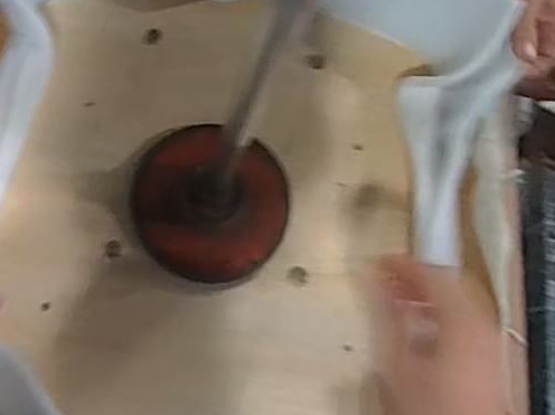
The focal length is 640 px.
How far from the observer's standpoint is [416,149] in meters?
0.654

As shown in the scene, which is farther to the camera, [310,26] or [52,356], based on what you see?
[310,26]

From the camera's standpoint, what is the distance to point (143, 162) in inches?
23.36

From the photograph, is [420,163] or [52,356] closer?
[52,356]

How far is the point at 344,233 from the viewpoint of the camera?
0.624 m

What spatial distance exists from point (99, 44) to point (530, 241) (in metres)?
0.759

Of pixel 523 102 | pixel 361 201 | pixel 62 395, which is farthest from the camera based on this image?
pixel 523 102

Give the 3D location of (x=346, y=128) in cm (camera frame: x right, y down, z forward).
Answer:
(6.7, -8.1, 64.8)

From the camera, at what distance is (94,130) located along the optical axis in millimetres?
597

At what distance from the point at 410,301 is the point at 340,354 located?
0.144 metres

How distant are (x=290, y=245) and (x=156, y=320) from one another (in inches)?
5.48

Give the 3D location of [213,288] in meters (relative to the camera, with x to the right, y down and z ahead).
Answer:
(-0.059, 0.070, 0.588)

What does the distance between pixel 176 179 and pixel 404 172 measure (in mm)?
225

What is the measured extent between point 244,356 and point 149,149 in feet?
0.669

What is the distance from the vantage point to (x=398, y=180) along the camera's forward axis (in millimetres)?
645

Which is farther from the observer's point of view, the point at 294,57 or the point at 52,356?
the point at 294,57

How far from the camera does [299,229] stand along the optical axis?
61.5 cm

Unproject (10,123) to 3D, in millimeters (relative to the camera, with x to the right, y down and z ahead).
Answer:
(-252, -78, 578)

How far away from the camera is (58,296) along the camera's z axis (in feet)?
1.849

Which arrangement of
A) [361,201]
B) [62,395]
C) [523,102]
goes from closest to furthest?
1. [62,395]
2. [361,201]
3. [523,102]

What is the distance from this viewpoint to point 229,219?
1.914 feet

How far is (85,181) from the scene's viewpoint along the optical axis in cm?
58.5

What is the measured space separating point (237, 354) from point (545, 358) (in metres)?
0.594
